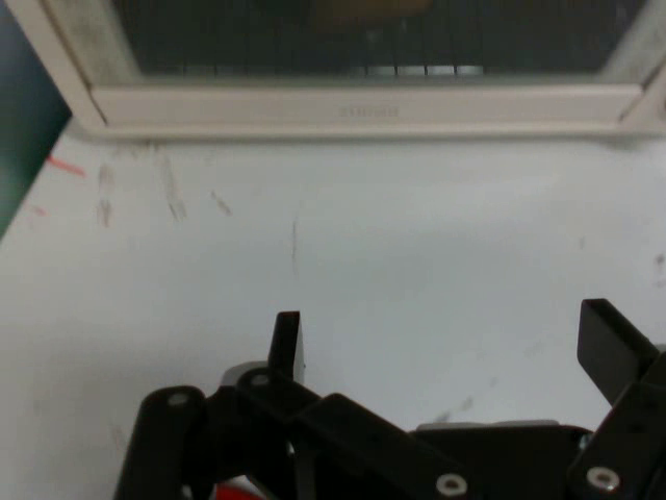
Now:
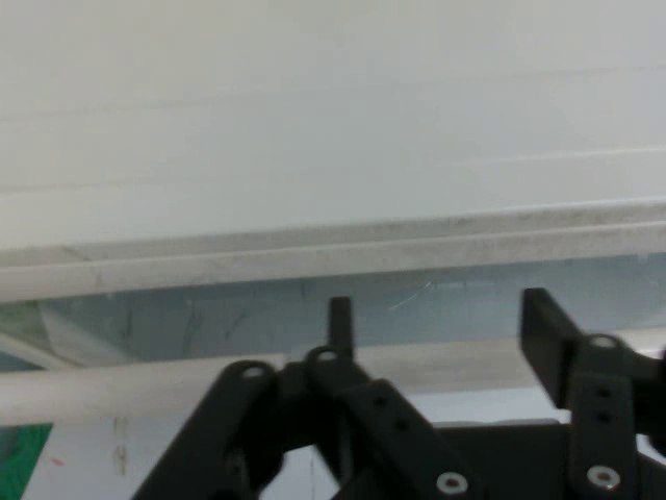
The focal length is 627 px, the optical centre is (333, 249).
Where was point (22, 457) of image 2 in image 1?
[4, 206]
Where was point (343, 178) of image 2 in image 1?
out of view
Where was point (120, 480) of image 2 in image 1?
[103, 230]
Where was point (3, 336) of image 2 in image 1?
out of view
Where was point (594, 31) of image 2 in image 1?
out of view
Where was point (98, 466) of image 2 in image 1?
[82, 217]
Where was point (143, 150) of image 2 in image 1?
out of view
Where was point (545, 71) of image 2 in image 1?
out of view
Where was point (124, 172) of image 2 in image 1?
out of view
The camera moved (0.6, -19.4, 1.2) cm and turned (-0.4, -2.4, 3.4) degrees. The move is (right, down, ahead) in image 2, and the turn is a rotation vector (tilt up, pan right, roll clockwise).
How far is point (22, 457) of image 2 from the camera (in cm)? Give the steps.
Same point in image 1: (4, 206)
Lens distortion: small
With the camera's turn undone = (4, 206) rotated by (0.4, 2.4, -3.4) degrees = (35, 221)
Parallax in y = 221 - 457 = -236 px
Pixels from centre = 221 - 249 = -28 px
Depth = (focal length * move down - pixels from centre * move ahead) / parallax = (627 * (-19.4) - (-28) * 1.2) / (-236) = (-12163.8 - (-33.6)) / (-236) = -12130.2 / (-236) = 51.4 cm
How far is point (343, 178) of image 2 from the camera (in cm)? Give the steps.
Same point in image 1: out of view, so can't triangulate
Depth ~ 22.8 cm
